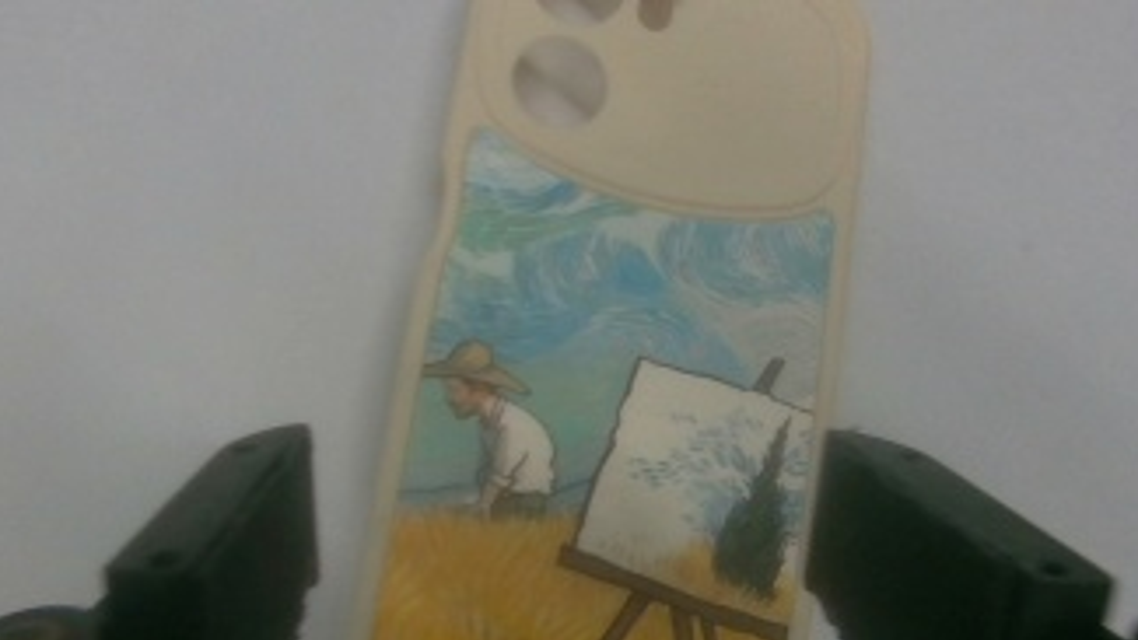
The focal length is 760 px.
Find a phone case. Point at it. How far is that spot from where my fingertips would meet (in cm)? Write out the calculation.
Where the fingertips would meet: at (552, 463), depth ~ 11.2 cm
Phone case: at (628, 351), depth ~ 13.8 cm
Ahead = object depth - fingertip depth = 13.8 - 11.2 = 2.6 cm
Right of the fingertips ~ 1.6 cm
Down from the fingertips ~ -1.9 cm
Total distance = sqrt(ahead**2 + right**2 + down**2) = sqrt(2.6**2 + 1.6**2 + (-1.9)**2) = 3.6 cm
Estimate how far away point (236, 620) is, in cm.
7.2
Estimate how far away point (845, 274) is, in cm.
15.0
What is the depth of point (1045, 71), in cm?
17.3
